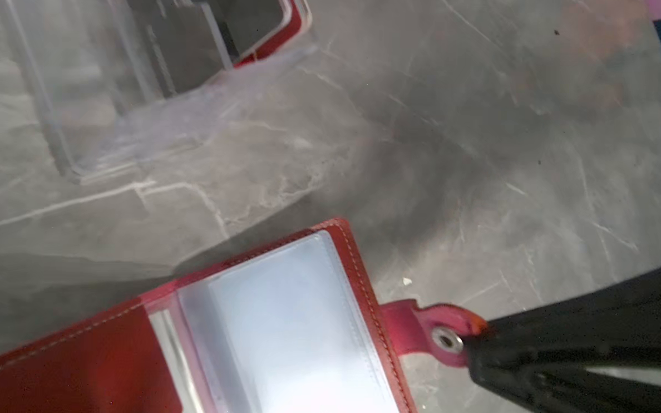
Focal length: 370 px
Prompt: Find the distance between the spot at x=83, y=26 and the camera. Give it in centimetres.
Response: roughly 14.4 centimetres

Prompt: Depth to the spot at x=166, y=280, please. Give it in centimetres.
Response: roughly 14.4 centimetres

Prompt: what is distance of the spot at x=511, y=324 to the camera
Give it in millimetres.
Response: roughly 126 millimetres

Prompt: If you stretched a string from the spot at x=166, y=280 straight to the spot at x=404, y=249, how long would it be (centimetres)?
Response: roughly 13.6 centimetres

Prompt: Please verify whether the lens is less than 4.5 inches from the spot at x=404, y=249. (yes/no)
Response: no

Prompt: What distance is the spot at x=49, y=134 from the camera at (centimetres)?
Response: roughly 12.9 centimetres

